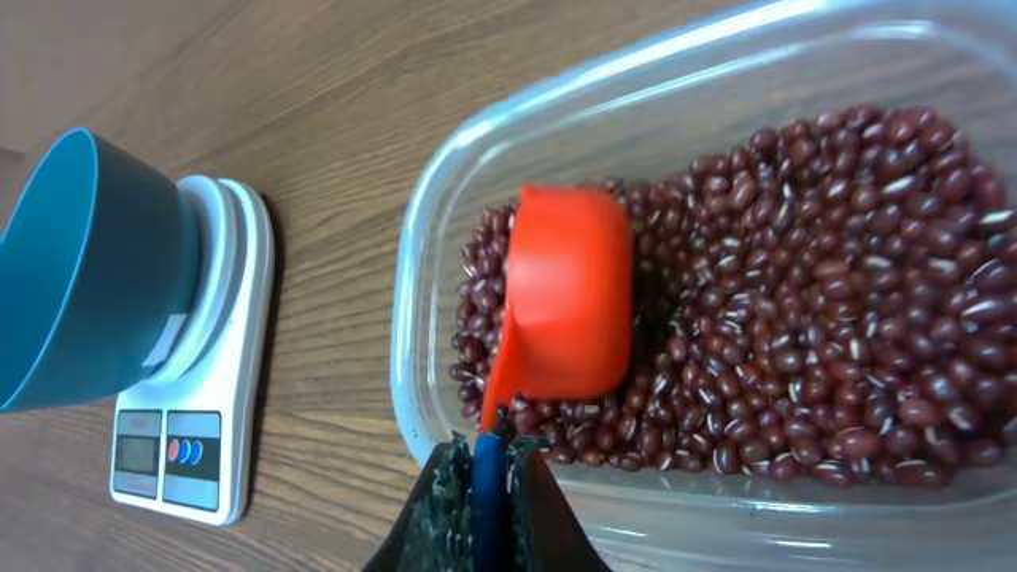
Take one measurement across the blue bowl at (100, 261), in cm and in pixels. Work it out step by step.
Real size ≈ 14.3 cm
Edges: (100, 139), (100, 398)
Apparent size = 398 - 139 = 259 px
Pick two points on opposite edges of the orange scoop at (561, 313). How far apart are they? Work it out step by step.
Real size ≈ 3.4 cm
Edges: (505, 305), (631, 325)
Apparent size = √((631 - 505)² + (325 - 305)²) = 128 px
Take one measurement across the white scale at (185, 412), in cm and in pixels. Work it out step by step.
Real size ≈ 20.7 cm
Edges: (174, 513), (213, 180)
Apparent size = √((213 - 174)² + (513 - 180)²) = 335 px
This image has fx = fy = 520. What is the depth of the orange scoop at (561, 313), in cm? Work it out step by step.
Depth = focal length · real size / apparent size = 520 · 3.4 / 128 = 13.8 cm
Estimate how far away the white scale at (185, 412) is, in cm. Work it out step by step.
Depth = focal length · real size / apparent size = 520 · 20.7 / 335 = 32.1 cm
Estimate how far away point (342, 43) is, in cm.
36.0
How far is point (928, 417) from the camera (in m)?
0.103
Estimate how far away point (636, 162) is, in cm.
16.3
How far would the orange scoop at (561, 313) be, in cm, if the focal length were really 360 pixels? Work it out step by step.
Depth = focal length · real size / apparent size = 360 · 3.4 / 128 = 9.6 cm
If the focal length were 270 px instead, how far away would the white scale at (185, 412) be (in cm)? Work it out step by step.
Depth = focal length · real size / apparent size = 270 · 20.7 / 335 = 16.7 cm
